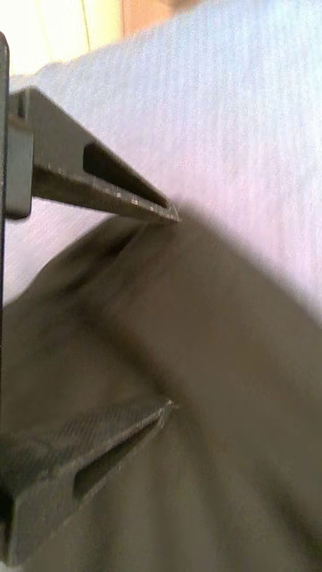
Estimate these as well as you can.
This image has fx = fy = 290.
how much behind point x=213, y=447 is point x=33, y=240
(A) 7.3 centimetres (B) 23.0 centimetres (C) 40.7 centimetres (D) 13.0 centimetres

A

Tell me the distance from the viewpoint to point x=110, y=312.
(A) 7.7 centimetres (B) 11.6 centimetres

B

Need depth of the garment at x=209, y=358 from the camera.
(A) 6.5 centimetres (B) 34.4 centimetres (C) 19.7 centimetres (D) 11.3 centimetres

D

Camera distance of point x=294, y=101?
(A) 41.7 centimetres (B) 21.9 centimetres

B

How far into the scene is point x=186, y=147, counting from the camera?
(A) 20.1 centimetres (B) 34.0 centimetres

A

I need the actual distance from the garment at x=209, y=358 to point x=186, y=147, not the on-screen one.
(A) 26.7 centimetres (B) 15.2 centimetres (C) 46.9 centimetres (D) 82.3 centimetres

B

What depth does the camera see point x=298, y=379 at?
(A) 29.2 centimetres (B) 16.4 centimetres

B

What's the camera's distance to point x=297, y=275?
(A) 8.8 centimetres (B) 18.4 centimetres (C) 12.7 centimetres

B

